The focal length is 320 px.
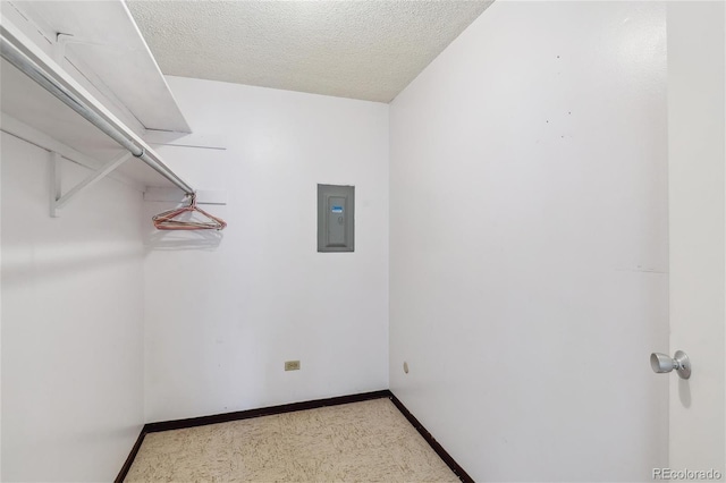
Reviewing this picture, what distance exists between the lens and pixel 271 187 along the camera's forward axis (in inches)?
101

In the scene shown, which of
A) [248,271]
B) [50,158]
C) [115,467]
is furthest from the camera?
[248,271]

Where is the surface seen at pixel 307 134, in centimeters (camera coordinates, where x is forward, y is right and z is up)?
(264, -45, 88)

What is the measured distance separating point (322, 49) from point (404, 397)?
259 cm

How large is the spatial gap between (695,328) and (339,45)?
207cm

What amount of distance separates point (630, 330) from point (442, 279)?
3.55 ft

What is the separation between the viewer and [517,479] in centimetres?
146

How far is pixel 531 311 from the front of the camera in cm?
141

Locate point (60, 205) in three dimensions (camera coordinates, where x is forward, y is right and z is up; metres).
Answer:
(1.23, -1.16, 0.14)

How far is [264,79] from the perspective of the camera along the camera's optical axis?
242cm

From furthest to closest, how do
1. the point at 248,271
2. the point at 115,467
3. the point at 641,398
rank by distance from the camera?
the point at 248,271 → the point at 115,467 → the point at 641,398

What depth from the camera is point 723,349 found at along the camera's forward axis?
2.23 feet

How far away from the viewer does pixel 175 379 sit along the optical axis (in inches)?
93.4

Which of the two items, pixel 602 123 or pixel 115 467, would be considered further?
pixel 115 467

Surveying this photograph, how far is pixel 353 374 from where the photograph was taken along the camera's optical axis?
9.10 ft

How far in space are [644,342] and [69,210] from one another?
216 centimetres

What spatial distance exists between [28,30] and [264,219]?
155 cm

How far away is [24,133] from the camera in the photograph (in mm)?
1035

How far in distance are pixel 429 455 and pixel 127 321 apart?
6.80ft

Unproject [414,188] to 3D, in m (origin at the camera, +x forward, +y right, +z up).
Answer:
(2.41, 0.39, 0.40)

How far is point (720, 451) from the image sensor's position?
68cm

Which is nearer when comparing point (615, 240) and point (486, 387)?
point (615, 240)

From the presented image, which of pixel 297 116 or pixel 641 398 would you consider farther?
pixel 297 116
